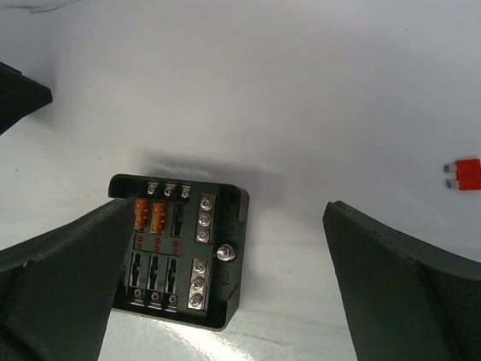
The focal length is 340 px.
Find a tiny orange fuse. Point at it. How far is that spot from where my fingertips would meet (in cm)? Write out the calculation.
Where the fingertips would meet: pixel (222, 207), depth ≈ 14.9 cm
Tiny orange fuse: pixel (141, 207), depth ≈ 21.3 cm
Forward = object depth − fingertip depth = 21.3 − 14.9 = 6.4 cm
Right of the fingertips ≈ -5.4 cm
Down from the fingertips ≈ 0.8 cm
Straight-line distance = √(forward² + right² + down²) = √(6.4² + (-5.4)² + 0.8²) = 8.4 cm
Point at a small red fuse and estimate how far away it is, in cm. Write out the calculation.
Position in the image: (468, 172)
Edge pixels: (462, 160), (465, 190)
Apparent size = √((465 − 462)² + (190 − 160)²) = 30 px
Real size ≈ 1.8 cm
Depth = focal length × real size / apparent size = 340 × 1.8 / 30 = 20.4 cm
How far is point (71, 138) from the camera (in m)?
0.27
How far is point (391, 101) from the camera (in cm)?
21.7
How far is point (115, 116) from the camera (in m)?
0.26
